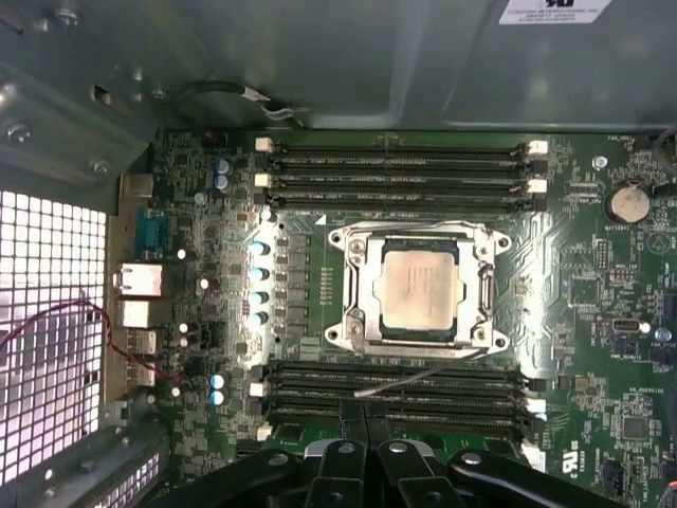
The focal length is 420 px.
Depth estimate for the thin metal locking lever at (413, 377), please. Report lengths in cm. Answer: 24
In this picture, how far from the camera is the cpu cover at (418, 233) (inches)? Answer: 9
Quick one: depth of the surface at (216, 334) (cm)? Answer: 25
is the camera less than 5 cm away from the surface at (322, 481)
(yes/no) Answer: No
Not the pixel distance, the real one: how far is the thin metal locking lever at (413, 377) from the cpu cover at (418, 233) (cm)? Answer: 8
